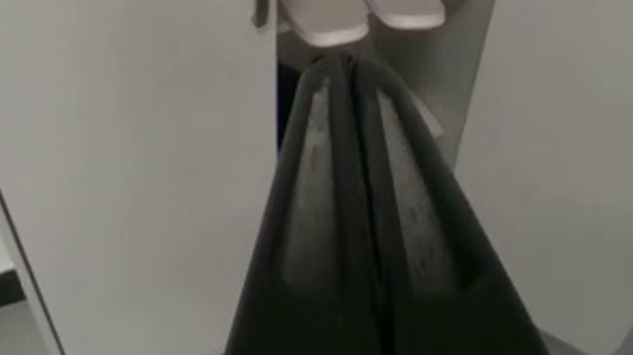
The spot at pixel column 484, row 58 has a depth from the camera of 75.8 cm.
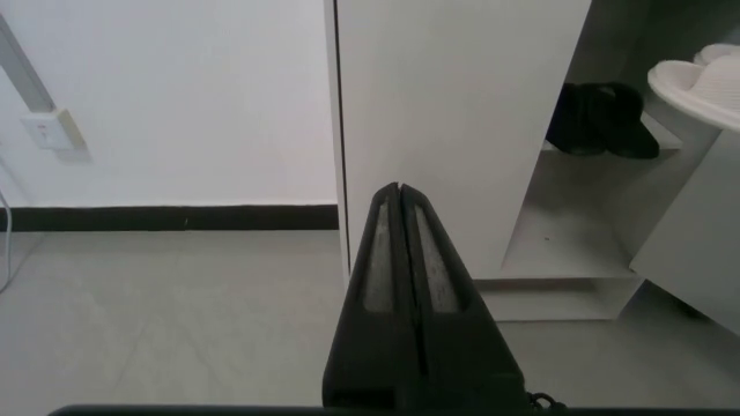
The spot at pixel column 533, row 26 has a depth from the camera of 39.8 cm.
